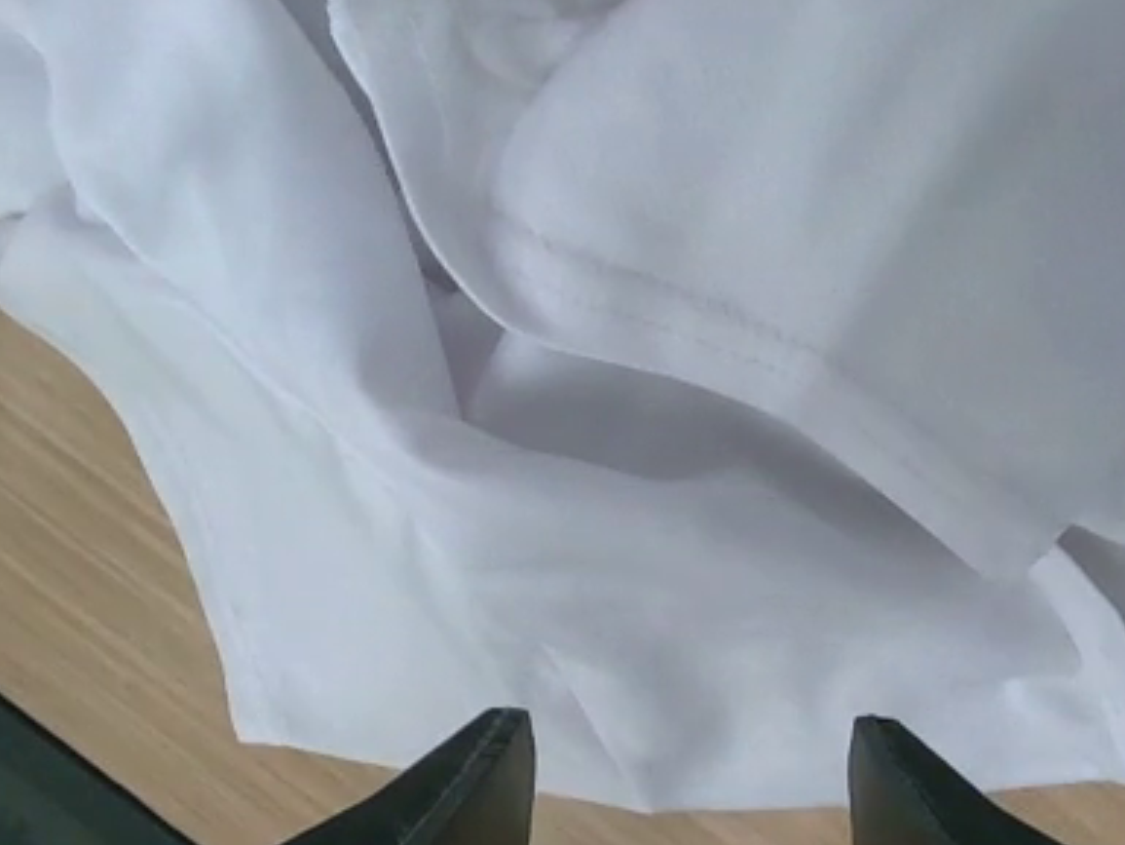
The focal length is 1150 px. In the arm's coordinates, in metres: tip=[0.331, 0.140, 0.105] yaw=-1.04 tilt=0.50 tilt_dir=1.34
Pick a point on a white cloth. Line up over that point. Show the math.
White cloth: pixel (737, 399)
Spot straight below the gripper: (841, 505)
Gap right in the picture: about -0.016 m
Gap up in the picture: about 0.022 m
Picture right, in the arm's axes = (cos(yaw), sin(yaw)) = (cos(-1.04), sin(-1.04)) = (0.506, -0.862)
Picture up, in the arm's axes = (-sin(yaw), cos(yaw)) = (0.862, 0.506)
Move = gap right * picture right + gap up * picture up = -0.016 * (0.506, -0.862) + 0.022 * (0.862, 0.506) = (0.011, 0.025) m
New position = tip + move = (0.331, 0.140) + (0.011, 0.025) = (0.342, 0.165) m
Length of the move = sqrt(0.011^2 + 0.025^2) = 0.027 m
Lined up already (within 0.02 m)? 0.027 >= 0.02, so no
